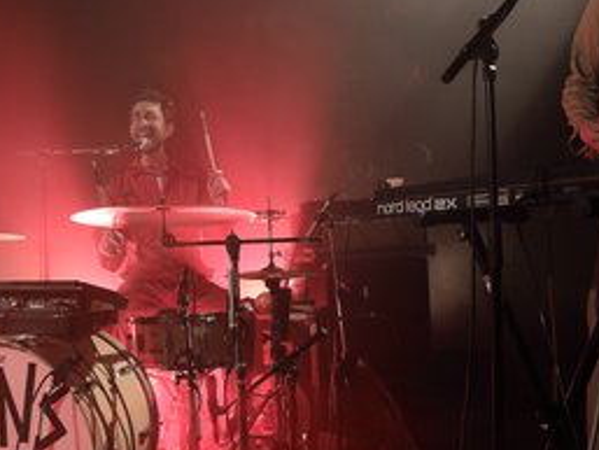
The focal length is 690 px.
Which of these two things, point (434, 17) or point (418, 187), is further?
point (434, 17)

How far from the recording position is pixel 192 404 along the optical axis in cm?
359

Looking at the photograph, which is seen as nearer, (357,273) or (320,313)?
(320,313)

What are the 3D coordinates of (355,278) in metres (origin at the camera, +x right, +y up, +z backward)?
(0.41, -0.43, -5.64)

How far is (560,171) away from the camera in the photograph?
231 centimetres

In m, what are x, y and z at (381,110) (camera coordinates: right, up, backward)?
(0.84, 1.26, -7.96)

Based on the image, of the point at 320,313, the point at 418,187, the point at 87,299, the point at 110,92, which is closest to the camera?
the point at 418,187

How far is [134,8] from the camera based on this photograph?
7.00 m

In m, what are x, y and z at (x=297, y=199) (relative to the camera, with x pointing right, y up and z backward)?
(-0.06, 0.28, -7.76)

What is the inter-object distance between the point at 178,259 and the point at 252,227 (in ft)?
7.24

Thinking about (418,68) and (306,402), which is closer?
(306,402)

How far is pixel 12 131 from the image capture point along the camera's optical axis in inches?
249

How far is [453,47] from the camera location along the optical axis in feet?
24.7

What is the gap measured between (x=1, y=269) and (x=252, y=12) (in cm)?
383

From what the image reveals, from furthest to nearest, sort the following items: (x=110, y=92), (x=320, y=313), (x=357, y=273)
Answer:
(x=110, y=92)
(x=357, y=273)
(x=320, y=313)

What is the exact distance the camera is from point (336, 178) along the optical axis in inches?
310

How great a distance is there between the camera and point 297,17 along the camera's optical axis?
7.76 metres

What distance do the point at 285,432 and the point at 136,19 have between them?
15.1 ft

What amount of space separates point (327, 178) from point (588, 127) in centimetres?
476

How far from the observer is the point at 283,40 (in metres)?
7.76

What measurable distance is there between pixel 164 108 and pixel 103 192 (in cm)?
110

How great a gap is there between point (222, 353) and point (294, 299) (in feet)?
3.23

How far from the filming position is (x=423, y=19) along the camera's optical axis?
7.72 m
